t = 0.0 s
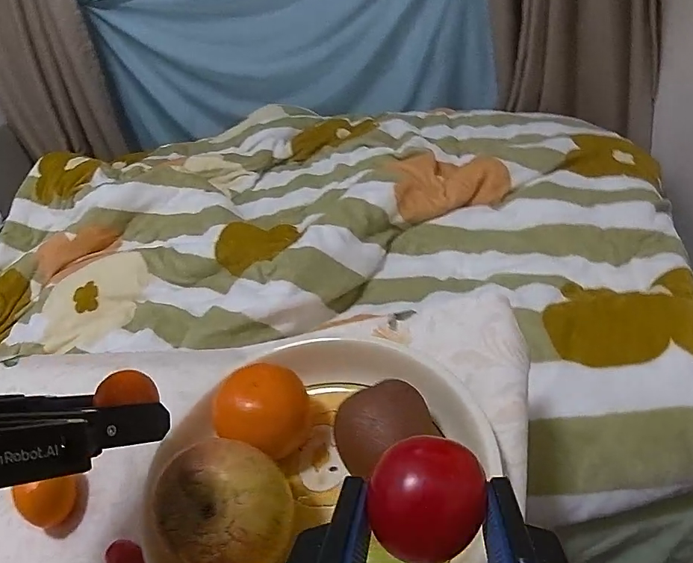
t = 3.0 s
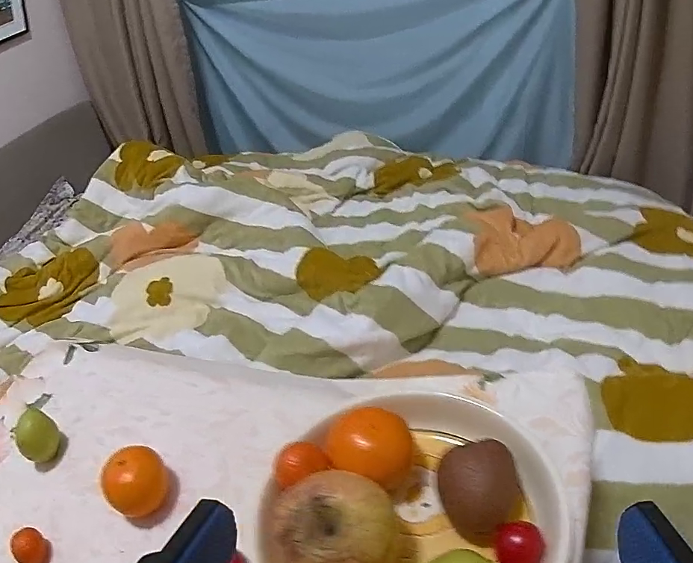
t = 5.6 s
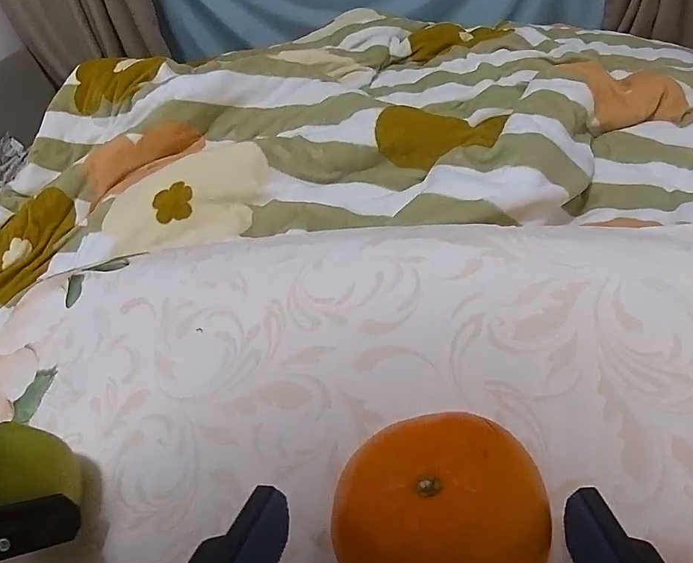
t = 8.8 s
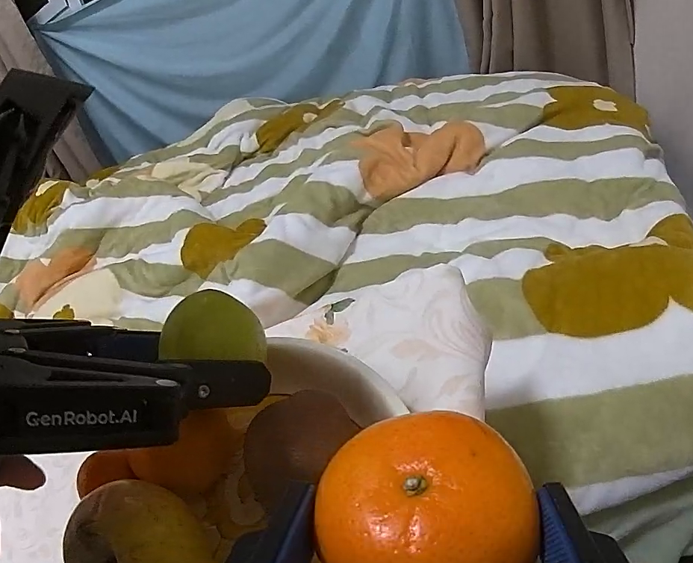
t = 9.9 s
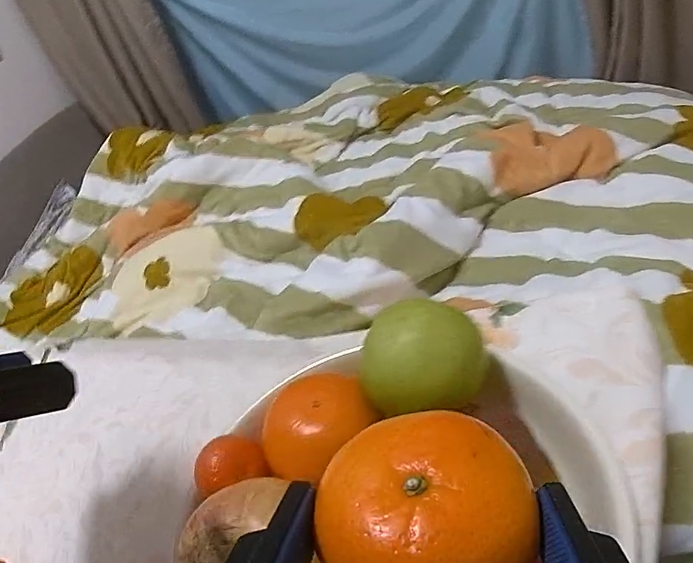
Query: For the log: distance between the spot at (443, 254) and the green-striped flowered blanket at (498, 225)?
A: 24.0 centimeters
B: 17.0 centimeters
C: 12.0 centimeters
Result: C
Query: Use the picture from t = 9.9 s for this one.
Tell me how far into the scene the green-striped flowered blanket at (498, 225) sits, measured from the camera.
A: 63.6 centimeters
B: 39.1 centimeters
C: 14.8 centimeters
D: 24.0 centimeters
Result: A
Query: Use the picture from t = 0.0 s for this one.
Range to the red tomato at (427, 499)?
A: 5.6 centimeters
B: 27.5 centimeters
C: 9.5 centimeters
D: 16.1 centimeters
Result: C
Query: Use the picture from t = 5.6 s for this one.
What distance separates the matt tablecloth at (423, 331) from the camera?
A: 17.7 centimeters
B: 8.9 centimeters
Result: A
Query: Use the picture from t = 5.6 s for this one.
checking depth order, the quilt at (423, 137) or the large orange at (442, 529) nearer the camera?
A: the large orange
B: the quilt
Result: A
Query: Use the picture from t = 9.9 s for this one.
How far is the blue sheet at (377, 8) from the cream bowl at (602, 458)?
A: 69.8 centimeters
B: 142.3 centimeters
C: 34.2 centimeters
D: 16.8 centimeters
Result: B
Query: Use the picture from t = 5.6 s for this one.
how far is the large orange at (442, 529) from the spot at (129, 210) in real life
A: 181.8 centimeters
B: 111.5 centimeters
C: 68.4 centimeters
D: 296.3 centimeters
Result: C
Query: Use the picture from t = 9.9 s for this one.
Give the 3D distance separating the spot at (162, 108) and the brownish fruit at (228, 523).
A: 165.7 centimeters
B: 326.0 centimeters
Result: A
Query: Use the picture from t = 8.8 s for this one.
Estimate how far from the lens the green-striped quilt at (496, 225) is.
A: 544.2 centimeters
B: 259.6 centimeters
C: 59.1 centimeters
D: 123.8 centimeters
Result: C
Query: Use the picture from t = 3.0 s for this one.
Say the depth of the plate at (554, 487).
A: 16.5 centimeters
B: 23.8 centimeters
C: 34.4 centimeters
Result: B
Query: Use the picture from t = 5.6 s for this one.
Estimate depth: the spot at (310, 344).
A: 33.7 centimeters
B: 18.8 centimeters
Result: B
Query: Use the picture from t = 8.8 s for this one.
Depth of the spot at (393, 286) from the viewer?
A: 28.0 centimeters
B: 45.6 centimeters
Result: A
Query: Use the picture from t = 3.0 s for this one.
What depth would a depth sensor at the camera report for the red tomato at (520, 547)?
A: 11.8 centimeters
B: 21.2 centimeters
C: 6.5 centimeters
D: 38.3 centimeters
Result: B
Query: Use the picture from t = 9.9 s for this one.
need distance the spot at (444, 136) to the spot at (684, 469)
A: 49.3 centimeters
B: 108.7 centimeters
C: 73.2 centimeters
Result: C
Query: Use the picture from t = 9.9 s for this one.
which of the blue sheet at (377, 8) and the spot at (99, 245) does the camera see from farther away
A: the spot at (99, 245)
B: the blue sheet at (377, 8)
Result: B
